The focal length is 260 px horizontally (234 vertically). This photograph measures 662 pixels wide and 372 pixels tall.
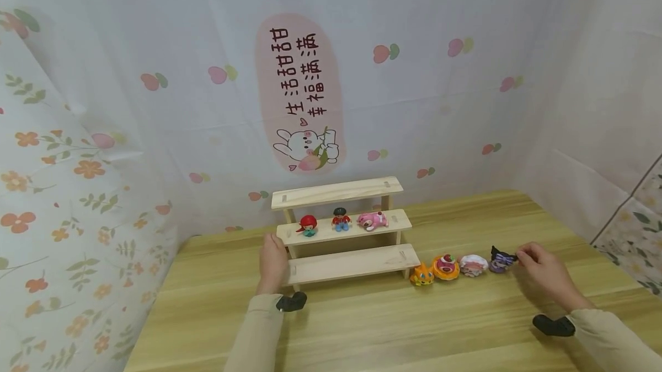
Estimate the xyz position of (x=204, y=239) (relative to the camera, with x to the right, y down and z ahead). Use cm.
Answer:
(-35.5, 16.7, 72.1)

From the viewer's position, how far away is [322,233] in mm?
577

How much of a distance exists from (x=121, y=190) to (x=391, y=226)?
56.2 centimetres

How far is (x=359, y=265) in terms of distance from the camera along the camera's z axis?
0.552 meters

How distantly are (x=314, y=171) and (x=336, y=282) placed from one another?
29.2 cm

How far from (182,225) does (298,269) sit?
36.9 cm

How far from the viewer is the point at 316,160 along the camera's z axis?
62.0 cm

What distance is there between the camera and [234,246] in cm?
69.6

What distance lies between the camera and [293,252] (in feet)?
1.903

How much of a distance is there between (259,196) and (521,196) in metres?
0.733

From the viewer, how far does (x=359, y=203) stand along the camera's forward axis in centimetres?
75.6

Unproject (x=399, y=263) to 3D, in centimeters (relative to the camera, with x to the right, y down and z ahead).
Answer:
(14.6, 18.1, 54.8)

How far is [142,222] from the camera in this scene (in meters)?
0.585

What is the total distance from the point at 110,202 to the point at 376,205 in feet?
2.059

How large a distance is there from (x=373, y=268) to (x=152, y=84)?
581 mm

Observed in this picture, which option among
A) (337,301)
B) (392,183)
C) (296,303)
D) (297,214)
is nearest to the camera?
(296,303)

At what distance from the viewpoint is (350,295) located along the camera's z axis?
1.819ft

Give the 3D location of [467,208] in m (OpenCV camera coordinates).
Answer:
(0.373, 0.069, 0.713)

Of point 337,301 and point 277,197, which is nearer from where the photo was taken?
point 337,301

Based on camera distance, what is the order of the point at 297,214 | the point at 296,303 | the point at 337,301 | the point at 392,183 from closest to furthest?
the point at 296,303 < the point at 337,301 < the point at 392,183 < the point at 297,214

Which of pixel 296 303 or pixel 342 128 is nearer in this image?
pixel 296 303

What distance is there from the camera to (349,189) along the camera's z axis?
23.74 inches

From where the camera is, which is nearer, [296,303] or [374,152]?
[296,303]
